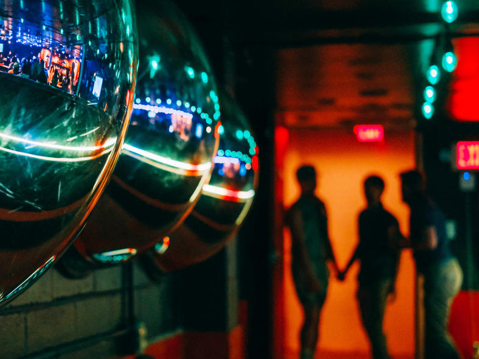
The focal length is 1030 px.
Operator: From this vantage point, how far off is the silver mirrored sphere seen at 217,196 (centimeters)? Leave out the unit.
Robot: 371.7
